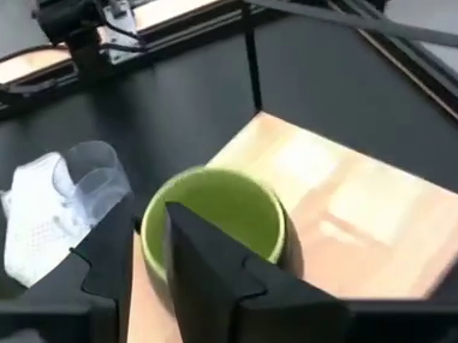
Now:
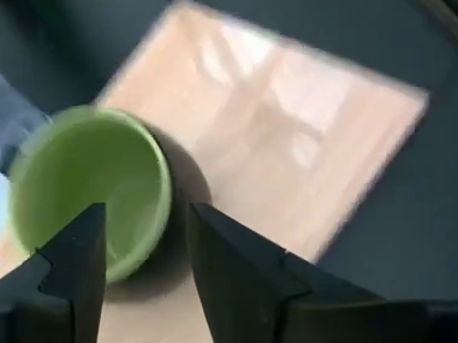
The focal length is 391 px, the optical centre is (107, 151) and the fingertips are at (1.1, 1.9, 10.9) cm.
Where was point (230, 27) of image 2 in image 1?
[308, 133]
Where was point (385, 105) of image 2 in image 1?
[452, 209]
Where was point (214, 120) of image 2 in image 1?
[298, 204]
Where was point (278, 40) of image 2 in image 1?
[349, 149]
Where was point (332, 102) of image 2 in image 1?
[404, 200]
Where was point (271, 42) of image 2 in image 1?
[346, 148]
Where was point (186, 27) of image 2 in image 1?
[269, 129]
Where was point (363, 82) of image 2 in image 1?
[431, 188]
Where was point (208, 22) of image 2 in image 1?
[288, 127]
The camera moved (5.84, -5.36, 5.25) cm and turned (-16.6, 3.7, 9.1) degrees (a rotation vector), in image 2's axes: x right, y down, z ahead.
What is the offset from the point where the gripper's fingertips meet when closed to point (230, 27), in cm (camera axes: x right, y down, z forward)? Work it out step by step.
In image 1: (308, 133)
Lens distortion: small
Without the rotation = (308, 133) rotated by (16.6, -3.7, -9.1) degrees = (275, -14)
Shift in x = 275 - 230 = 45 px
Pixels from centre = 275 - 107 = 168 px
Depth = (focal length * move right - pixels from centre * move ahead) / shift = (391 * 5.84 - 168 * 5.25) / 45 = (2283.44 - 882) / 45 = 1401.44 / 45 = 31.1 cm
Right of the camera = (x - centre x) * depth / focal length = (230 - 107) * 31.1 / 391 = 9.8 cm
Down from the camera = (y - centre y) * depth / focal length = (27 - 151) * 31.1 / 391 = -9.9 cm
From the fingertips = (right, down, depth) - fingertips = (9.8, -9.9, 31.1) - (1.1, 1.9, 10.9) = (8.7, -11.8, 20.2) cm
Between the fingers? no
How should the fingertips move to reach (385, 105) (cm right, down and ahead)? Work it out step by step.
In image 1: (452, 209)
Lens distortion: small
Without the rotation = (452, 209) rotated by (16.6, -3.7, -9.1) degrees = (411, 44)
Shift in y = 44 - 105 = -61 px
Pixels from centre = 44 - 151 = -107 px
Depth = (focal length * move down - pixels from centre * move ahead) / shift = (391 * (-5.36) - (-107) * 5.25) / (-61) = (-2095.76 - (-561.75)) / (-61) = -1534.01 / (-61) = 25.1 cm
Right of the camera ≈ 18.0 cm
Down from the camera ≈ -3.0 cm
From the fingertips = (right, down, depth) - fingertips = (18.0, -3.0, 25.1) - (1.1, 1.9, 10.9) = (16.9, -4.9, 14.2) cm
Between the fingers? no
